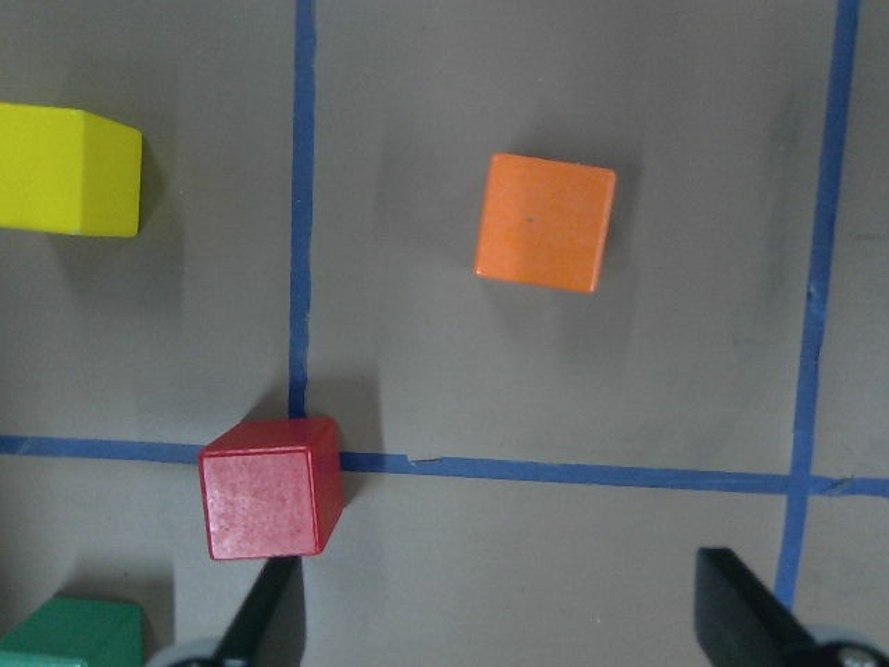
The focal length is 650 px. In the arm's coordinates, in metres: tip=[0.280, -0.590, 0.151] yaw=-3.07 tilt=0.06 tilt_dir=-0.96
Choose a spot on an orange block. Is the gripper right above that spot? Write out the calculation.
Orange block: pixel (547, 209)
Spot straight below the gripper: (484, 437)
Error right in the picture ≈ 0.025 m
Error up in the picture ≈ 0.100 m
Picture right, in the arm's axes = (cos(yaw), sin(yaw)) = (cos(-3.07), sin(-3.07)) = (-0.997, -0.072)
Picture up, in the arm's axes = (-sin(yaw), cos(yaw)) = (0.072, -0.997)
Move = error right × picture right + error up × picture up = 0.025 × (-0.997, -0.072) + 0.100 × (0.072, -0.997) = (-0.018, -0.102) m
Goal = tip + move = (0.280, -0.590) + (-0.018, -0.102) = (0.262, -0.692) m
Length of the move = √((-0.018)² + (-0.102)²) = 0.104 m
Lined up (within 0.02 m)? 0.104 ≥ 0.02, so no
